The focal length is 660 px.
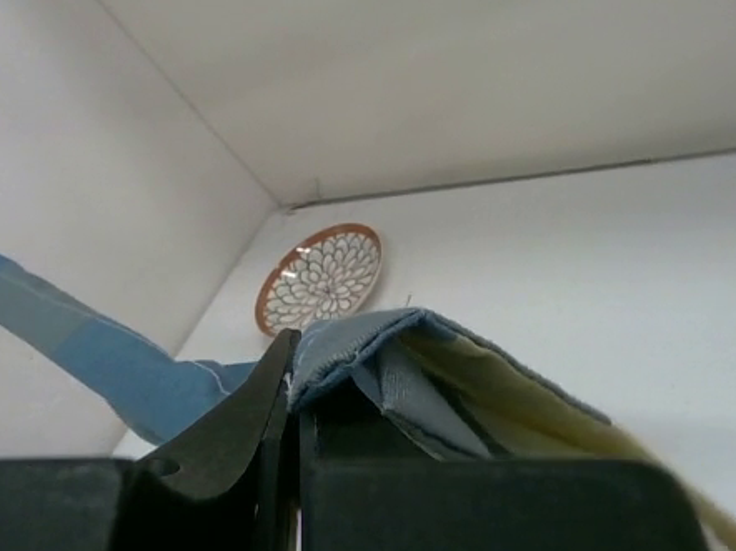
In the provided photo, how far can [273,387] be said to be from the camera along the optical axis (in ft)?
0.345

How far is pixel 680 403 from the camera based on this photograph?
54.8 centimetres

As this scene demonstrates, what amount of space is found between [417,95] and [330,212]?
10.87 inches

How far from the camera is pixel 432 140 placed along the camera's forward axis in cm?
90.0

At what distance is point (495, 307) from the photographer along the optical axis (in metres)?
0.730

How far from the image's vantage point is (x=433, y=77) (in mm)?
813

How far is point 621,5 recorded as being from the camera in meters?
0.652

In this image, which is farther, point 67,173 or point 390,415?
point 67,173

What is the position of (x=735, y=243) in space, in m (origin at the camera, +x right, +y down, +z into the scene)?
(0.341, -0.030, 0.626)

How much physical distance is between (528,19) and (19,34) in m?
0.669

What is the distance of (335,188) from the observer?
1074 mm

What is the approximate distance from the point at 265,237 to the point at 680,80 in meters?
0.672

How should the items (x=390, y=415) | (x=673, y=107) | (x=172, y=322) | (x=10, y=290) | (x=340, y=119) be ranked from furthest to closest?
(x=172, y=322)
(x=340, y=119)
(x=673, y=107)
(x=10, y=290)
(x=390, y=415)

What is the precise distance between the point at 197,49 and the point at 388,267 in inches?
16.88

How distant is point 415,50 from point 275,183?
16.45 inches

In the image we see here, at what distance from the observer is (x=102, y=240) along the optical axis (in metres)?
0.941

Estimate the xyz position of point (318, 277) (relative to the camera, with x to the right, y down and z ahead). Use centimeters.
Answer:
(-7.1, 0.2, 94.2)

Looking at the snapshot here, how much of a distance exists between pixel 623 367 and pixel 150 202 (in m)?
0.720

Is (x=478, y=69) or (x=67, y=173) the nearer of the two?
(x=478, y=69)

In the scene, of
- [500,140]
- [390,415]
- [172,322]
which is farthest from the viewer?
[172,322]

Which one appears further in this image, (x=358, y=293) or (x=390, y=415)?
(x=358, y=293)

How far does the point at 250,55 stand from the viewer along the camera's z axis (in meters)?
0.911

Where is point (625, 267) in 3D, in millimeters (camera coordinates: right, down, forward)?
(258, -9, 674)
